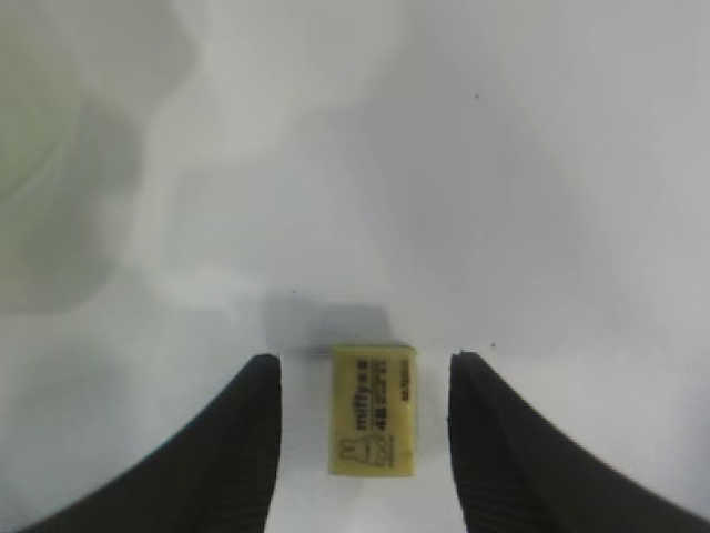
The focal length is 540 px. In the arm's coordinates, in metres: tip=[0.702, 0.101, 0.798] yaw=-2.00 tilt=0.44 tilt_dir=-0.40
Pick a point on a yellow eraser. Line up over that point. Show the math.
Yellow eraser: at (373, 410)
Going straight down, the gripper lands at: (366, 379)
Gap right in the picture ~ 0.002 m
Gap up in the picture ~ -0.007 m
Picture right, in the arm's axes = (cos(yaw), sin(yaw)) = (cos(-2.00), sin(-2.00)) = (-0.416, -0.909)
Picture up, in the arm's axes = (-sin(yaw), cos(yaw)) = (0.909, -0.416)
Move = gap right * picture right + gap up * picture up = 0.002 * (-0.416, -0.909) + (-0.007) * (0.909, -0.416) = (-0.007, 0.001) m
Goal = tip + move = (0.702, 0.101) + (-0.007, 0.001) = (0.695, 0.102) m
Distance to move = sqrt((-0.007)**2 + 0.001**2) = 0.007 m
Lined up before moving (within 0.02 m)? 0.007 < 0.02, so yes
